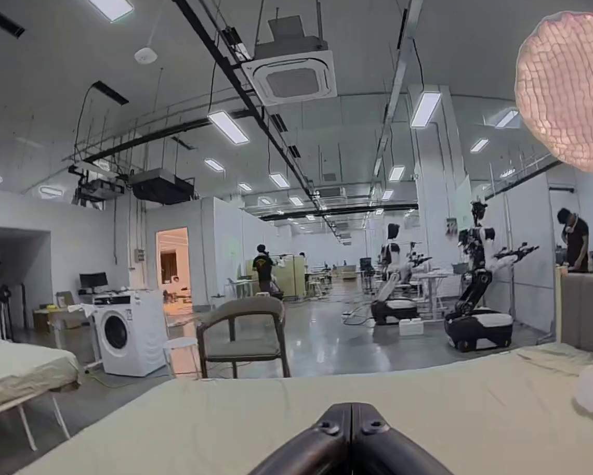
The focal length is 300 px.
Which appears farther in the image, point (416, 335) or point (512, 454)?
point (416, 335)

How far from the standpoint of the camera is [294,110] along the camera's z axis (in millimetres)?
7546

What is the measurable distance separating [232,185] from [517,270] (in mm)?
8173

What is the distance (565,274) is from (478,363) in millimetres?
630

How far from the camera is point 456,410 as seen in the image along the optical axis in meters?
0.69

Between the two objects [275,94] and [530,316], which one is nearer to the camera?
[530,316]

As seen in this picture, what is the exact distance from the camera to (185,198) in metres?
8.04

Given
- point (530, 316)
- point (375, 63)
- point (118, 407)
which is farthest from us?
point (375, 63)

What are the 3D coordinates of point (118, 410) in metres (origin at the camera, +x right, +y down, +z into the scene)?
(-0.738, 0.632, 0.905)

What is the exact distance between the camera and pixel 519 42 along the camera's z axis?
3848 millimetres

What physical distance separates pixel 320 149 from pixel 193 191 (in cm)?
402.8

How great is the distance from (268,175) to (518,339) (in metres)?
7.97

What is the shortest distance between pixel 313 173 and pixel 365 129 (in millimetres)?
2228

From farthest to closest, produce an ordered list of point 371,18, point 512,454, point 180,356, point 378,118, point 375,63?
point 378,118, point 375,63, point 371,18, point 180,356, point 512,454

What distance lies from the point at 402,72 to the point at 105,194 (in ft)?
25.24

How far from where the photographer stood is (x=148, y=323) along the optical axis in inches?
111.83

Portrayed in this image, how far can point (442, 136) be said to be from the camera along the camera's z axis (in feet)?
20.35

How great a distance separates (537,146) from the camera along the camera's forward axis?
7049 millimetres

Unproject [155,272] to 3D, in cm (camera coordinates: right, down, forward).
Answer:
(-413.5, 90.4, 804.4)

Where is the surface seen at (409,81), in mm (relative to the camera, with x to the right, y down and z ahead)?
(2486, -3783, 6077)

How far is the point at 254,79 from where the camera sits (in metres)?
3.41

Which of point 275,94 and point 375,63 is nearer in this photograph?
point 275,94

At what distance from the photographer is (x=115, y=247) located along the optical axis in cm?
758.7
